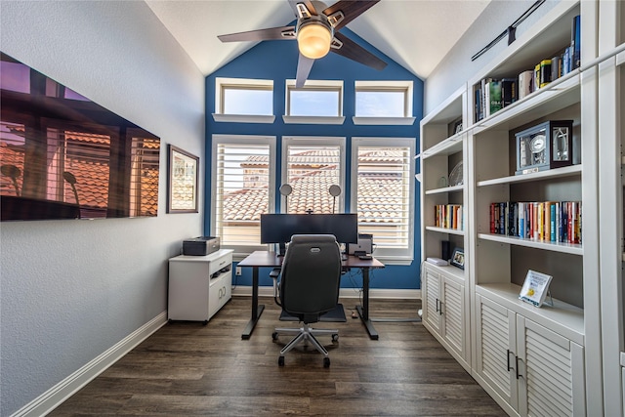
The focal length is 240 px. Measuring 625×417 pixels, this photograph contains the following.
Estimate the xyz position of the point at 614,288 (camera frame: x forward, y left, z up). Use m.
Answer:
(0.98, -1.24, -0.33)

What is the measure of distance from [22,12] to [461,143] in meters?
2.99

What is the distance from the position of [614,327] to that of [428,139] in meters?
2.15

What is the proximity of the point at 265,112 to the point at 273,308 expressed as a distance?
2.73 metres

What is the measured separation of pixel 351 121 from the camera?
3424 millimetres

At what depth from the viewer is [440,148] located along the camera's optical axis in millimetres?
2285

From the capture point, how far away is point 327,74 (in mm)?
3441

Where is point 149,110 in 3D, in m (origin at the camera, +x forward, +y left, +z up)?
(2.31, 1.56, 0.94)

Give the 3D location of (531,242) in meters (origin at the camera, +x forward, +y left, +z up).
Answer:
(1.39, -1.27, -0.20)

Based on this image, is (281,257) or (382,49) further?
(382,49)

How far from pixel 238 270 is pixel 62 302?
1.95 meters

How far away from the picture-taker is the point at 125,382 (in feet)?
5.68

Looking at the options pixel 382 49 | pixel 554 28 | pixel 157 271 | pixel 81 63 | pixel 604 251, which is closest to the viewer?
pixel 604 251

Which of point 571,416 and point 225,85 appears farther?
point 225,85

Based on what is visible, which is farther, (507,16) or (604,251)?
(507,16)

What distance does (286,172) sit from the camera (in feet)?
11.2

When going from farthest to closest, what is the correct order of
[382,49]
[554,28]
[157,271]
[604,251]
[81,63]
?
[382,49], [157,271], [81,63], [554,28], [604,251]

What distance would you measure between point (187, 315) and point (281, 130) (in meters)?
2.58

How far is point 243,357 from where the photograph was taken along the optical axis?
2.02m

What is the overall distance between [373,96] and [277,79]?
4.69 feet

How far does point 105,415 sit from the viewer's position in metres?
1.47

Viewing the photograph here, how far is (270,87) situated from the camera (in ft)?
11.8

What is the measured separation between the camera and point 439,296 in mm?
2285
